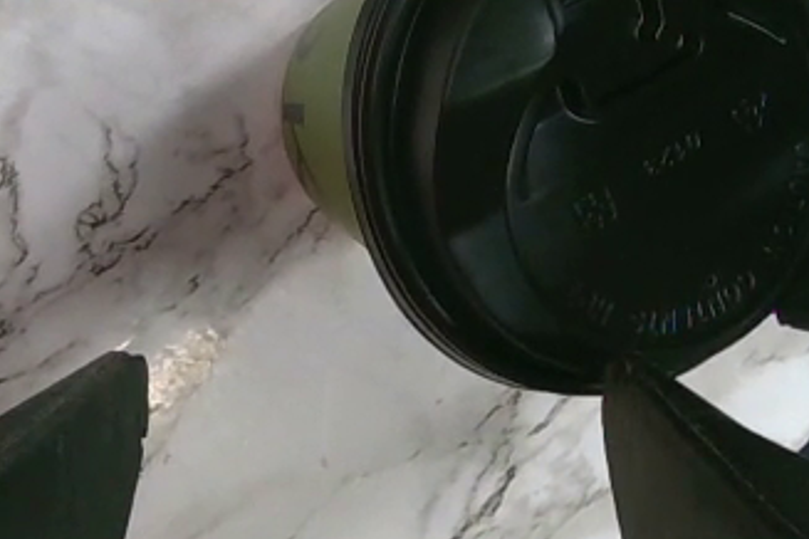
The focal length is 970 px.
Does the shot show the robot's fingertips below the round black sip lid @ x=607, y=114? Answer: yes
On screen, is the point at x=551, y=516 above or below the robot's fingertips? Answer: below
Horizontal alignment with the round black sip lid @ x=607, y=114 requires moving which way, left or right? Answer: right
